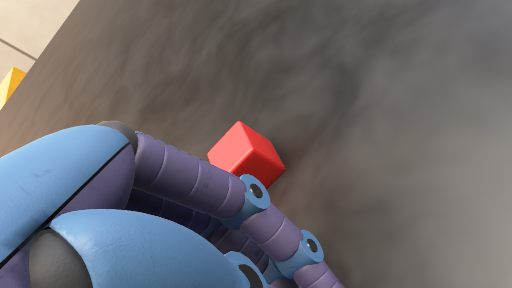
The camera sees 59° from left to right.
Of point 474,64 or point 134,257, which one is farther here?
point 474,64

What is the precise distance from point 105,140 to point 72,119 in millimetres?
477

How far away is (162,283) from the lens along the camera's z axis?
0.091 meters

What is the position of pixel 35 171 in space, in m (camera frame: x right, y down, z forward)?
(-0.046, 0.006, 0.093)

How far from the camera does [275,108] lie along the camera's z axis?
0.277m

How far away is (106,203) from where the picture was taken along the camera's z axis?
0.346 feet

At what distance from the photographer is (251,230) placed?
0.168 m

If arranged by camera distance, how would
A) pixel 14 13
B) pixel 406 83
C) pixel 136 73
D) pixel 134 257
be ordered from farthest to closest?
1. pixel 14 13
2. pixel 136 73
3. pixel 406 83
4. pixel 134 257

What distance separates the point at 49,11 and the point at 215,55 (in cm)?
145.0

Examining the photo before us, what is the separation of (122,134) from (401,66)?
147 millimetres

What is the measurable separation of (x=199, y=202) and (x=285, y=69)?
0.511ft

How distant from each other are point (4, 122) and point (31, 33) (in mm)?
900

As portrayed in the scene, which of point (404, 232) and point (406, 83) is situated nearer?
point (404, 232)

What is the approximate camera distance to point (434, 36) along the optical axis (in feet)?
0.706

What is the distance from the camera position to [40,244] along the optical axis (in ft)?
0.268

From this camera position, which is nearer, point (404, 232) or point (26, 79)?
point (404, 232)

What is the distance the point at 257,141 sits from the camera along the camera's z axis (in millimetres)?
244

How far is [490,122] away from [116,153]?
0.463 feet

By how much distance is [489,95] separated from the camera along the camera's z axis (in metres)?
0.182

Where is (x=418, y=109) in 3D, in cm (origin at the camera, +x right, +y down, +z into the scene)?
(7.3, -1.5, 20.3)

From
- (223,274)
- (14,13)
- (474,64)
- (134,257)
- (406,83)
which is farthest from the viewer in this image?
(14,13)

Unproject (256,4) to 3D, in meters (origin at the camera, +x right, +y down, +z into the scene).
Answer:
(0.000, -0.109, 0.354)

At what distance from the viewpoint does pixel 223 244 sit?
0.183m
